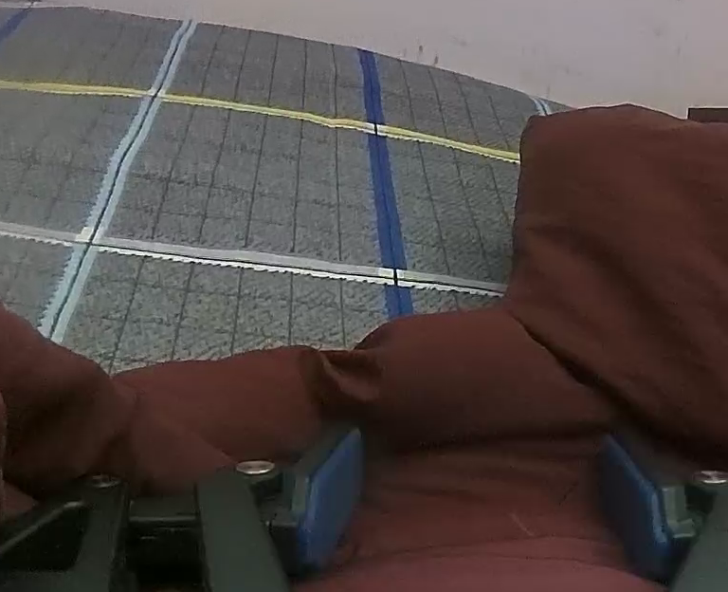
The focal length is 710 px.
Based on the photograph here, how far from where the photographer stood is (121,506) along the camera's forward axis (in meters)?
0.089

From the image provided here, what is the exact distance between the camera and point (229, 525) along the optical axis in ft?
0.281

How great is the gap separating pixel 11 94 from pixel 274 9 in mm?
159

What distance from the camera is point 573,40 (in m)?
0.359

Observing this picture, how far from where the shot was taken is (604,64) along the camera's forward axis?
1.191 feet

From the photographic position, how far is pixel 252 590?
2.86 inches

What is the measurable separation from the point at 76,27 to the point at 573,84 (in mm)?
281

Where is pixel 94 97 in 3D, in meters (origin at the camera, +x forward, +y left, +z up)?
(0.291, 0.123, 0.086)

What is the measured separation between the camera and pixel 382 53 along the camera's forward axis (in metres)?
0.386

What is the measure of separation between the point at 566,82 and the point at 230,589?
1.177ft

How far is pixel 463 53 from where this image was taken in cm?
37.4

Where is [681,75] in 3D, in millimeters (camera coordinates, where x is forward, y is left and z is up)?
(357, -177, 127)

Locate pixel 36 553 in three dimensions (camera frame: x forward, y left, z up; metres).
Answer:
(0.081, 0.044, -0.033)

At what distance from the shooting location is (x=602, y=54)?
0.361 metres

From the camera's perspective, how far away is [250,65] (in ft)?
1.115
